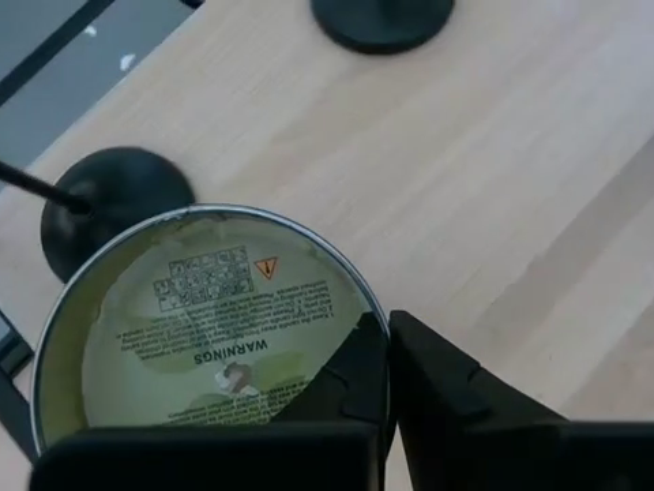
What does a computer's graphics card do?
It processes and produces the images shown on the screen.
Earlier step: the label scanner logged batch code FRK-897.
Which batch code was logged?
FRK-897
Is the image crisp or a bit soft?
A bit soft
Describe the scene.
A round metal-rimmed container with a printed warnings label sits on a pale wooden surface, with black gripper parts in front of it. Two round black bases stand on the wood nearby. A grey area shows past the edge of the wood at the top left.
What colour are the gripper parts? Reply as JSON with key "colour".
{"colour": "black"}
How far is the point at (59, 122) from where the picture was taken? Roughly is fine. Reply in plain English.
Maybe 1.34 meters.
